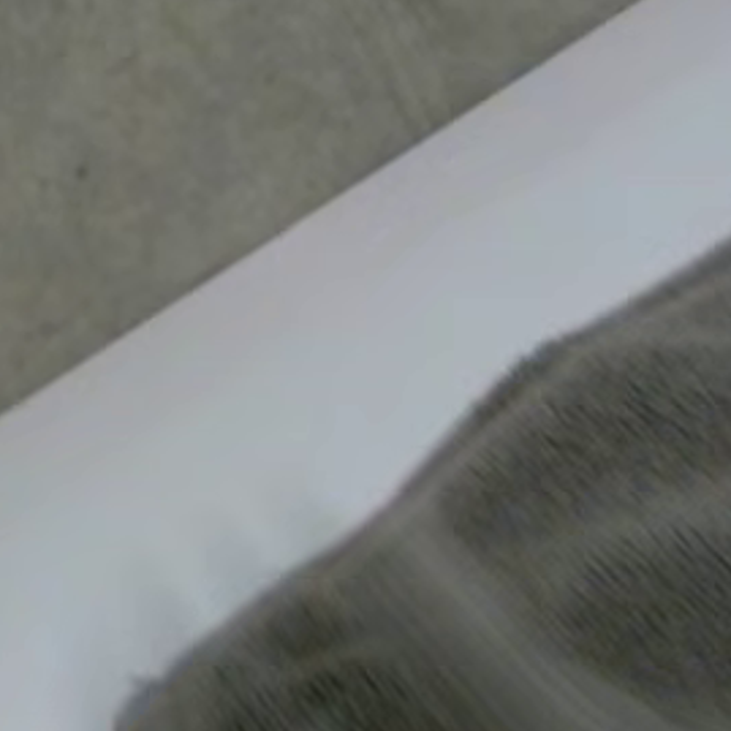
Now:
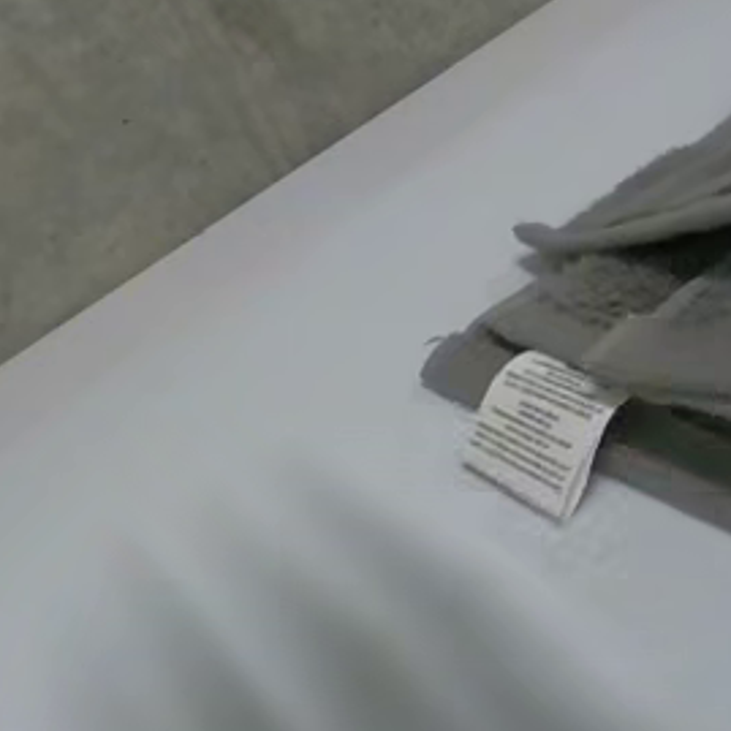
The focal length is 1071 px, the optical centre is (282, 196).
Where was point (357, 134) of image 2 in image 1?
[501, 96]
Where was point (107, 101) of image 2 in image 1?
[253, 59]
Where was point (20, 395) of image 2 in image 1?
[174, 354]
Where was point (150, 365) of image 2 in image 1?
[317, 332]
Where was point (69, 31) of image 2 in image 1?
out of view
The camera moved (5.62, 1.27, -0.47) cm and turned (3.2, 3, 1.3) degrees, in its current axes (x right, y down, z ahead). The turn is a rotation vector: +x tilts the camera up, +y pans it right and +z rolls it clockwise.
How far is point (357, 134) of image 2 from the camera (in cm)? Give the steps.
In image 1: (501, 96)
Lens distortion: small
Corrected for the turn = (501, 96) rotated by (-3.2, -3, -1.3) degrees = (441, 152)
Shift in x = 441 − 357 = 84 px
Pixels from centre = 441 − 282 = 159 px
Depth = (focal length × move right − pixels from centre × move ahead) / shift = (1071 × 5.62 − 159 × (-0.47)) / 84 = (6019.02 − (-74.73)) / 84 = 6093.75 / 84 = 72.5 cm
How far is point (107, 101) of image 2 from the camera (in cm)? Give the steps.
In image 1: (253, 59)
Lens distortion: small
Corrected for the turn = (253, 59) rotated by (-3.2, -3, -1.3) degrees = (195, 120)
Shift in x = 195 − 107 = 88 px
Pixels from centre = 195 − 282 = -87 px
Depth = (focal length × move right − pixels from centre × move ahead) / shift = (1071 × 5.62 − (-87) × (-0.47)) / 88 = (6019.02 − 40.89) / 88 = 5978.13 / 88 = 67.9 cm
